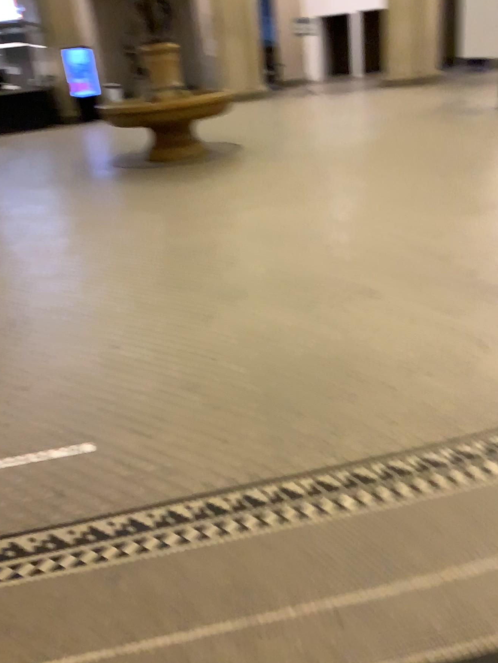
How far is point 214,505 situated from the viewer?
1.92 meters

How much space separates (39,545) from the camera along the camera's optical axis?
1.85 meters

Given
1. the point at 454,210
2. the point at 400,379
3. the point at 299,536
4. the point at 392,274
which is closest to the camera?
the point at 299,536

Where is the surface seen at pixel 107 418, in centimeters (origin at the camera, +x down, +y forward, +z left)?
(36, 248, 59)

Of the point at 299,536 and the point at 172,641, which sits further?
the point at 299,536

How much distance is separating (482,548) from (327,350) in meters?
1.27

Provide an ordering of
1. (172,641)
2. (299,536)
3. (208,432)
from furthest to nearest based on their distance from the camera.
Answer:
(208,432), (299,536), (172,641)

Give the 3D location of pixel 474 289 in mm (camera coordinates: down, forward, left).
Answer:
(-238, 3312, -1256)

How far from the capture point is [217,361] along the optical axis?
2.81m

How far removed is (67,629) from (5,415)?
1.23m

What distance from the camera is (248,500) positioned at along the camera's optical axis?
6.32 feet

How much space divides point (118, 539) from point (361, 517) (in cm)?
74

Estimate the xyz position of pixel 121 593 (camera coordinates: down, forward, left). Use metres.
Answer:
(0.73, 1.65, 0.35)

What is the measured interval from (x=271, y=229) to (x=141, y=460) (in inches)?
113

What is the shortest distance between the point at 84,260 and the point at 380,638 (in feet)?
11.9

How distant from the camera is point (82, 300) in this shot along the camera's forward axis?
147 inches

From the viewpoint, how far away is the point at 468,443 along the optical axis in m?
2.05

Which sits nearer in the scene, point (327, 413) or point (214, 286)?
point (327, 413)

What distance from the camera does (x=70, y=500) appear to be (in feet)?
6.65

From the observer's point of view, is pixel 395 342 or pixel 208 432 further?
pixel 395 342

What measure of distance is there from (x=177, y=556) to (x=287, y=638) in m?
0.42

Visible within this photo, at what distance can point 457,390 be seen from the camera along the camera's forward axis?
241 cm

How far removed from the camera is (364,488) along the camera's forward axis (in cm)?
191
